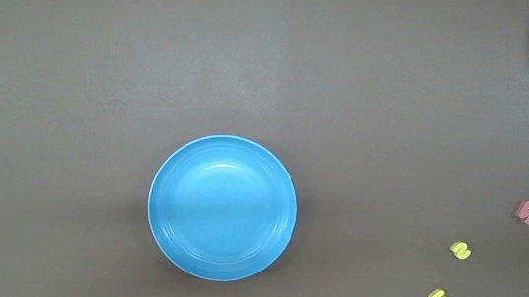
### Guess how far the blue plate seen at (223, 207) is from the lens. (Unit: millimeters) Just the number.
523

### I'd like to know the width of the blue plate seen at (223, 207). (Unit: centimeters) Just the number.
19.6

